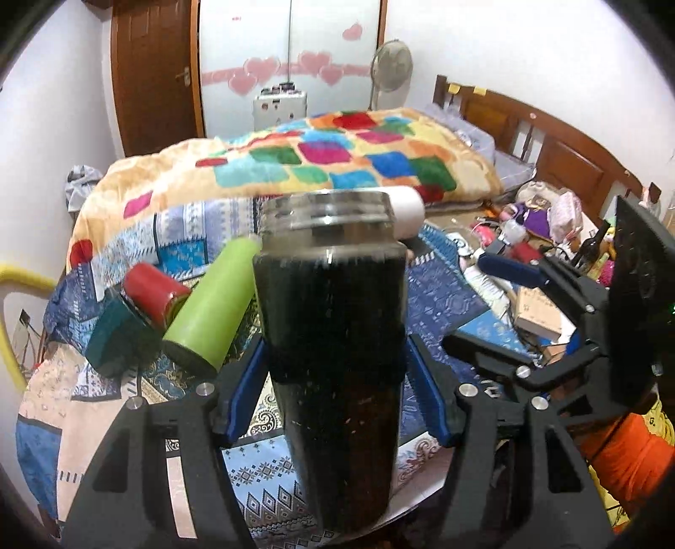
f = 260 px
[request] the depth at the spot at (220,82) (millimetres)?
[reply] 1418 millimetres
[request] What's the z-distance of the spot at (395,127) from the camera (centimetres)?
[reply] 96.0 centimetres
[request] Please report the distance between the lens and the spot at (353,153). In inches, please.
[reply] 31.1 inches
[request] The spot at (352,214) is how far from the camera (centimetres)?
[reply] 8.9 centimetres
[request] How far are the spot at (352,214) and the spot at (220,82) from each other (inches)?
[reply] 83.7 inches
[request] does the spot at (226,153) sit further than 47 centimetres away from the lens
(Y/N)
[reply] Y
